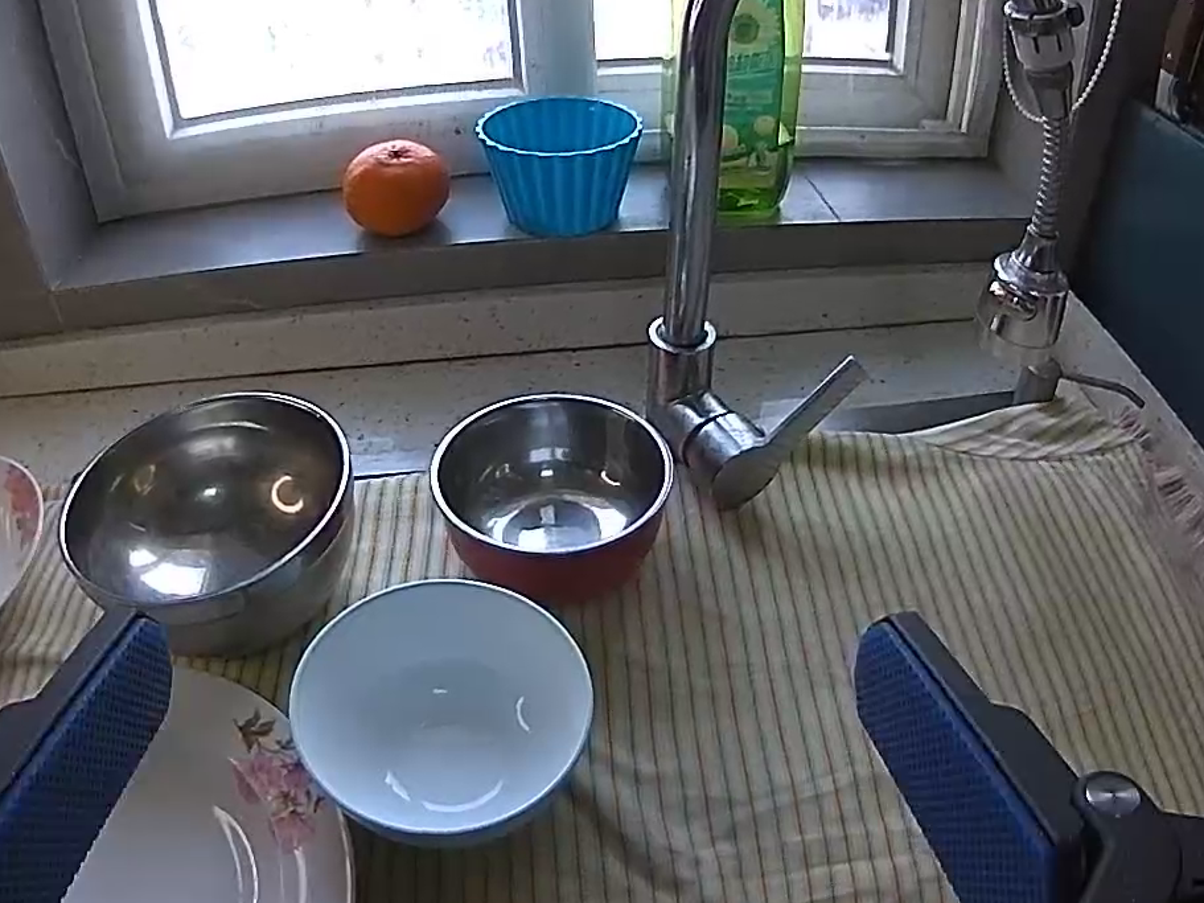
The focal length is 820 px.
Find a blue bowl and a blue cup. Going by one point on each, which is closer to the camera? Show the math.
Blue bowl: at (443, 710), depth ≈ 30.5 cm
Blue cup: at (558, 163), depth ≈ 50.5 cm
Compare the depths: 30.5 < 50.5
Closer to the camera: blue bowl
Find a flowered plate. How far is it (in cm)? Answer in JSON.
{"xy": [202, 901], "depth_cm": 25.3}
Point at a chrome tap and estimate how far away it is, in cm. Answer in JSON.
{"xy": [695, 200], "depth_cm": 37.1}
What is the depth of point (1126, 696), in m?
0.289
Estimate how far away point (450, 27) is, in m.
0.606
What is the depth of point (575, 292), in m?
0.568
